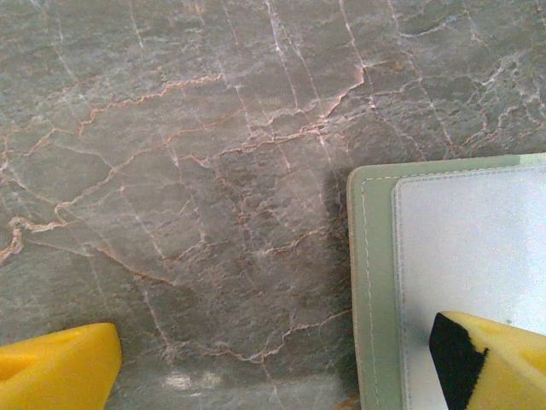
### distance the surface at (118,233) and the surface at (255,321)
4.7 cm.

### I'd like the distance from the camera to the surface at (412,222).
10.1 cm.

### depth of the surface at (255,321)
10.0 cm.

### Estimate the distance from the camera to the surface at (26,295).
9.2 cm.

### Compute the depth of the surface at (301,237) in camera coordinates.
10.0 cm.

